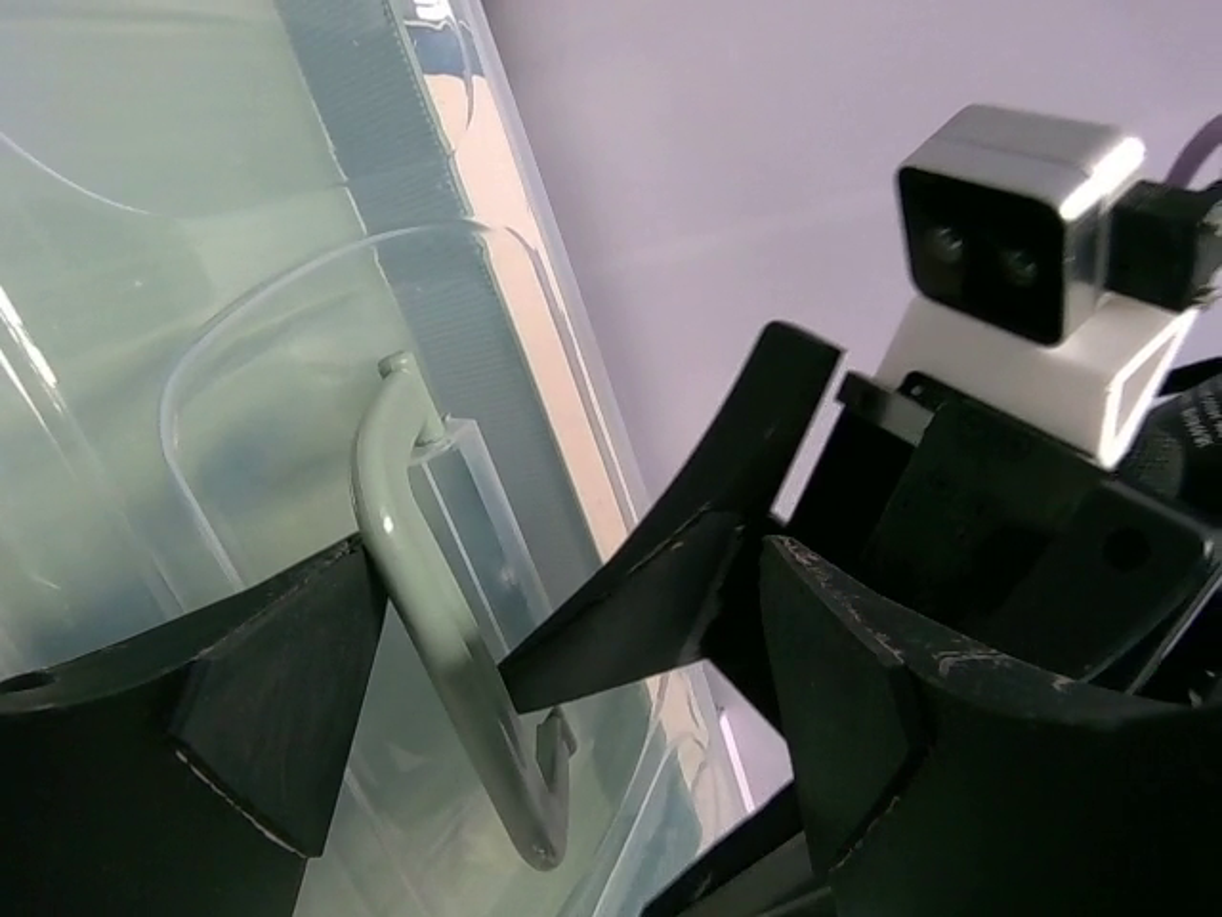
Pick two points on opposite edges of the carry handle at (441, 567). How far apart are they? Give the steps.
Actual span: about 10.8 cm
Edges: (376, 396), (555, 866)
Span in the image = sqrt((555 - 376)^2 + (866 - 396)^2) = 503 px
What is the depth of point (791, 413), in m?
0.189
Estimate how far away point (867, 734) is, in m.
0.091
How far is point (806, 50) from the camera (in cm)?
54.7
